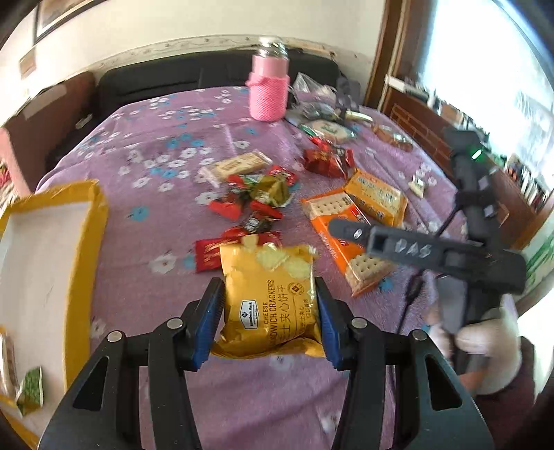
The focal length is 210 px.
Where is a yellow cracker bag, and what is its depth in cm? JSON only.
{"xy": [272, 314], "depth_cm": 9.3}
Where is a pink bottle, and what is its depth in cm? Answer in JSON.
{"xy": [268, 81], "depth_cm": 29.6}
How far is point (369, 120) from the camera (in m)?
0.420
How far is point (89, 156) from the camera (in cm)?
24.5
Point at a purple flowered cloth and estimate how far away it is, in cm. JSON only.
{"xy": [147, 153], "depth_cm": 24.6}
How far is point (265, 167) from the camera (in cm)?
24.9
